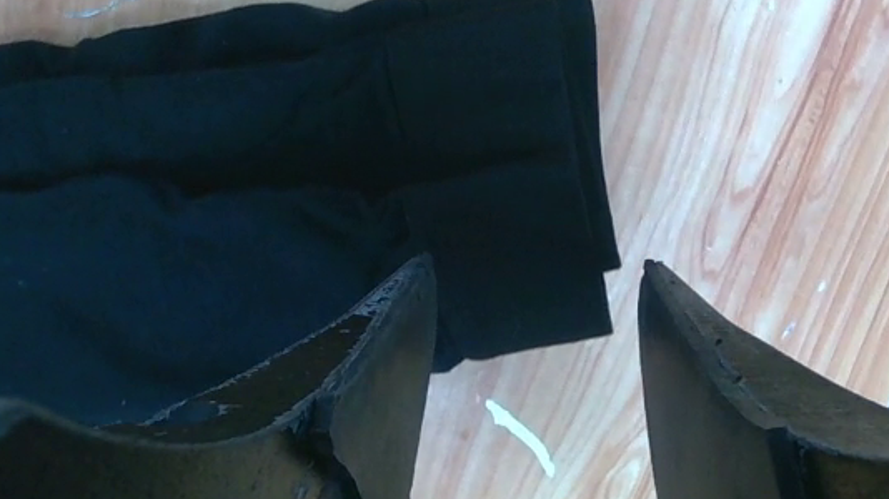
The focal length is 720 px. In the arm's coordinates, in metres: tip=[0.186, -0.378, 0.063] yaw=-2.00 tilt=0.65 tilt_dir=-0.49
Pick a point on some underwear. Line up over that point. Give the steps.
Underwear: pixel (208, 168)
Going straight down, the gripper lands at: (532, 237)
Gap right in the image ≈ -0.075 m
Gap up in the image ≈ 0.017 m
Image right, in the arm's axes = (cos(yaw), sin(yaw)) = (cos(-2.00), sin(-2.00)) = (-0.416, -0.909)
Image up, in the arm's axes = (-sin(yaw), cos(yaw)) = (0.909, -0.416)
Move = gap right × image right + gap up × image up = -0.075 × (-0.416, -0.909) + 0.017 × (0.909, -0.416) = (0.047, 0.061) m
New position = tip + move = (0.186, -0.378) + (0.047, 0.061) = (0.233, -0.317) m
Length of the move = √(0.047² + 0.061²) = 0.077 m
Lined up before the move (within 0.02 m)? 0.077 ≥ 0.02, so no
